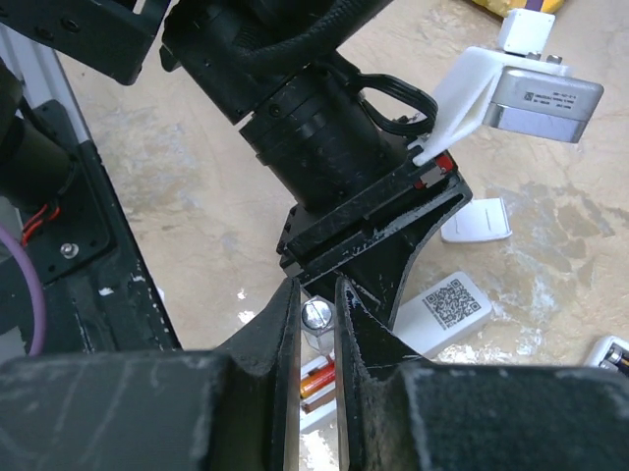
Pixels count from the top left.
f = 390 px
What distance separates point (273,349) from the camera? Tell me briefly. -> The camera is separated from point (273,349) by 83 millimetres.
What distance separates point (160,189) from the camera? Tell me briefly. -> The camera is separated from point (160,189) by 350 millimetres.
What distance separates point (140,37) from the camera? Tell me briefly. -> The camera is separated from point (140,37) by 134 millimetres.
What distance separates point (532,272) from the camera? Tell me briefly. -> The camera is separated from point (532,272) by 272 millimetres.
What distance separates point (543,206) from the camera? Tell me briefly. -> The camera is separated from point (543,206) by 287 millimetres.
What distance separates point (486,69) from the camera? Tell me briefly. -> The camera is separated from point (486,69) by 152 millimetres.
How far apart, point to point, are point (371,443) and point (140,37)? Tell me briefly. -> The real-world distance between point (371,443) and point (140,37) is approximately 146 millimetres.
